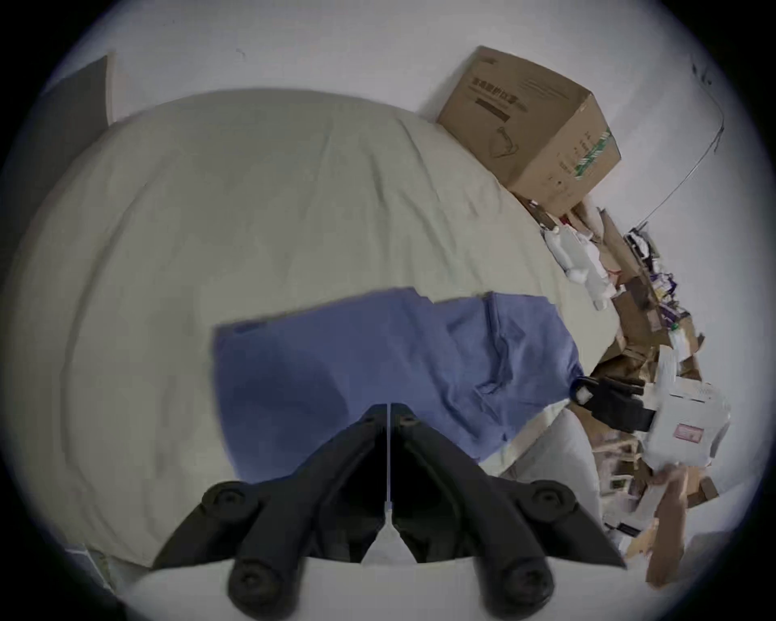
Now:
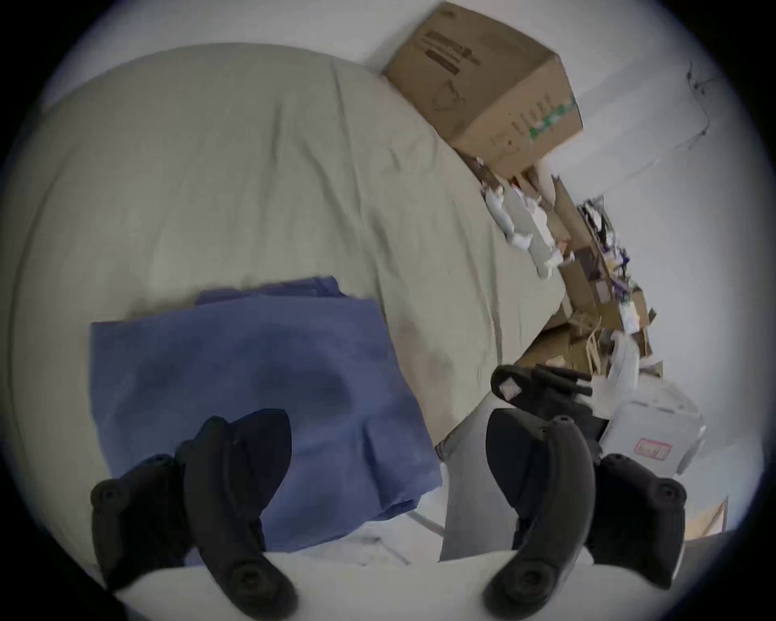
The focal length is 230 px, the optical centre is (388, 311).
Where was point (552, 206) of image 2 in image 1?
[601, 239]
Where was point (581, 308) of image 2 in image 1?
[633, 340]
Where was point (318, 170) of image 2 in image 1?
[419, 216]
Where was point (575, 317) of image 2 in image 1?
[628, 349]
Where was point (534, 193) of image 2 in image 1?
[585, 229]
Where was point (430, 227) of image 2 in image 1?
[509, 268]
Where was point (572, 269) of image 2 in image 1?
[624, 300]
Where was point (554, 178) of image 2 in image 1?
[600, 211]
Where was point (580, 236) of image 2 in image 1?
[629, 266]
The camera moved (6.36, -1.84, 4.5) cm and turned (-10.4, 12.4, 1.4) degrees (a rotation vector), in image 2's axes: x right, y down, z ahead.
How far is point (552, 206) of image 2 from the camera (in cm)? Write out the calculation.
Same point in image 1: (601, 239)
Lens distortion: too large to triangulate
Depth by eye ≈ 113.4 cm
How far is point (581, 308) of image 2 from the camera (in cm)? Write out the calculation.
Same point in image 1: (633, 340)
Lens distortion: too large to triangulate
Depth by eye ≈ 108.9 cm
